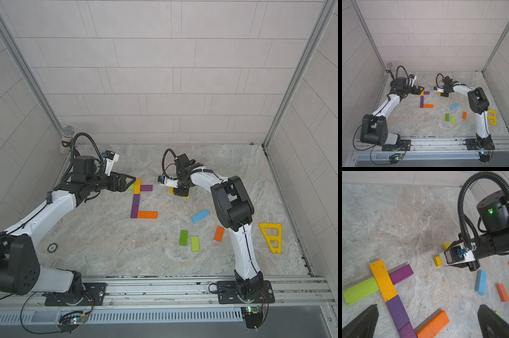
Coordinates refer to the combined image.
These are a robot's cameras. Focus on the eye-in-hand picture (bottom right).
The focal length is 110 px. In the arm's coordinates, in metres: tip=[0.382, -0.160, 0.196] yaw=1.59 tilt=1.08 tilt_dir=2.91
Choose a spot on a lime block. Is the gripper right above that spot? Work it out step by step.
Lime block: at (360, 290)
Where the gripper would land: (396, 314)
Offset right in the picture ~ -0.076 m
Offset up in the picture ~ 0.038 m
Picture right, in the arm's axes = (cos(yaw), sin(yaw)) = (cos(1.59), sin(1.59)) = (-0.019, 1.000)
Picture up, in the arm's axes = (-sin(yaw), cos(yaw)) = (-1.000, -0.019)
Move = offset right * picture right + offset up * picture up = -0.076 * (-0.019, 1.000) + 0.038 * (-1.000, -0.019) = (-0.037, -0.077) m
Target = tip + move = (0.382, -0.160) + (-0.037, -0.077) = (0.345, -0.237) m
Length of the move = sqrt((-0.037)**2 + (-0.077)**2) = 0.085 m
Lined up (within 0.02 m)? 0.085 >= 0.02, so no
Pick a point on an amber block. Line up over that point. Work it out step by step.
Amber block: at (383, 279)
Where the gripper would land: (396, 314)
Offset right in the picture ~ -0.039 m
Offset up in the picture ~ 0.063 m
Picture right, in the arm's axes = (cos(yaw), sin(yaw)) = (cos(1.59), sin(1.59)) = (-0.019, 1.000)
Picture up, in the arm's axes = (-sin(yaw), cos(yaw)) = (-1.000, -0.019)
Move = offset right * picture right + offset up * picture up = -0.039 * (-0.019, 1.000) + 0.063 * (-1.000, -0.019) = (-0.062, -0.040) m
Target = tip + move = (0.382, -0.160) + (-0.062, -0.040) = (0.320, -0.200) m
Length of the move = sqrt((-0.062)**2 + (-0.040)**2) = 0.074 m
Lined up before the move (within 0.02 m)? 0.074 >= 0.02, so no
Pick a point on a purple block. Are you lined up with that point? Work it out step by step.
Purple block: at (401, 273)
Where the gripper would land: (396, 314)
Offset right in the picture ~ 0.000 m
Offset up in the picture ~ 0.082 m
Picture right, in the arm's axes = (cos(yaw), sin(yaw)) = (cos(1.59), sin(1.59)) = (-0.019, 1.000)
Picture up, in the arm's axes = (-sin(yaw), cos(yaw)) = (-1.000, -0.019)
Move = offset right * picture right + offset up * picture up = 0.000 * (-0.019, 1.000) + 0.082 * (-1.000, -0.019) = (-0.082, -0.002) m
Target = tip + move = (0.382, -0.160) + (-0.082, -0.002) = (0.300, -0.162) m
Length of the move = sqrt((-0.082)**2 + (-0.002)**2) = 0.082 m
Lined up (within 0.02 m)? 0.082 >= 0.02, so no
